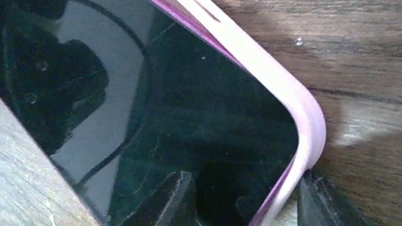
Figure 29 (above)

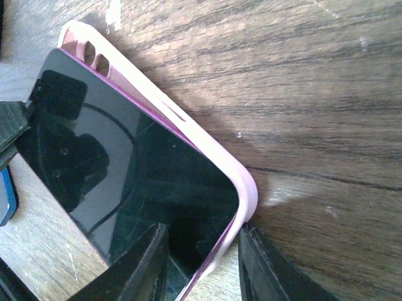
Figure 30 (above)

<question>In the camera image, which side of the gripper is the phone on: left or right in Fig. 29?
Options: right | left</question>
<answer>left</answer>
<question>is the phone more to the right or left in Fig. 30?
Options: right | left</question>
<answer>left</answer>
